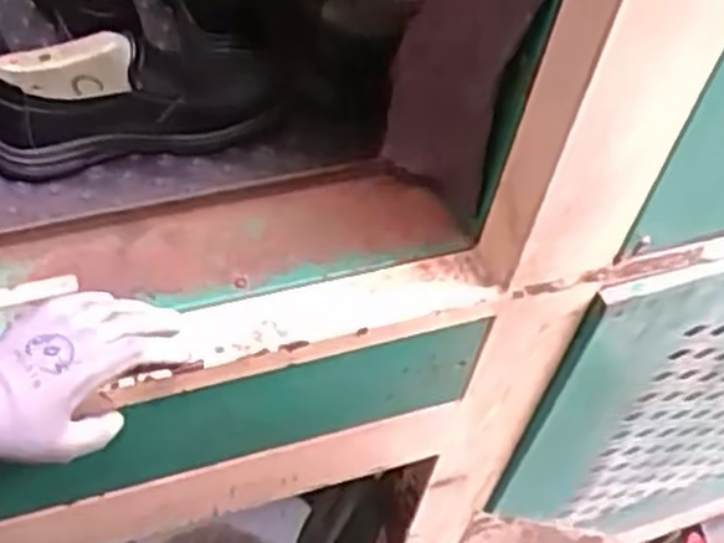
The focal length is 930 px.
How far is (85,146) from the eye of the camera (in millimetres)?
793

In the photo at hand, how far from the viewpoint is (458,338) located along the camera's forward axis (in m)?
0.777

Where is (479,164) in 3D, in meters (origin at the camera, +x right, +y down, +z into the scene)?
(0.096, -0.087, 0.767)

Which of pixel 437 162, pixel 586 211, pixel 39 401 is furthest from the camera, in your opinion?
pixel 437 162

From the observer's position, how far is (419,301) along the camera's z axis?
740mm

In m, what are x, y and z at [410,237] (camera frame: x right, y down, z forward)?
(0.040, -0.028, 0.787)

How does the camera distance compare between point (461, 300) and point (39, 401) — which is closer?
point (39, 401)

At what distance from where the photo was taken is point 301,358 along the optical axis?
0.709m

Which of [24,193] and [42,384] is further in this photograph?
[24,193]

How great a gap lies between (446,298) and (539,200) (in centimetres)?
10.9

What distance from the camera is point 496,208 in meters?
0.733

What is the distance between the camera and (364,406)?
2.689ft

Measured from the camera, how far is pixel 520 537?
0.862m

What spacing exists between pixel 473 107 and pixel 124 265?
0.301m

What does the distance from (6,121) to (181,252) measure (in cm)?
19.5

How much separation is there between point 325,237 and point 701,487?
91.0 cm

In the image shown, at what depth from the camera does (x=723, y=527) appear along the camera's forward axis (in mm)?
1582

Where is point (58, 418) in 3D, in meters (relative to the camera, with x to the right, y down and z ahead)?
(-0.198, 0.096, 0.599)

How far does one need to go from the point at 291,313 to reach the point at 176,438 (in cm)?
13.9

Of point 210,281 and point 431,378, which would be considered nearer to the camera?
point 210,281

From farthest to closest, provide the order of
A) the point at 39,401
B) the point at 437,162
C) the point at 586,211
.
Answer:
the point at 437,162 > the point at 586,211 > the point at 39,401

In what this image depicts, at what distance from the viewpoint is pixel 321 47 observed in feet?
2.789

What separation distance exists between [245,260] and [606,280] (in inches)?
11.91
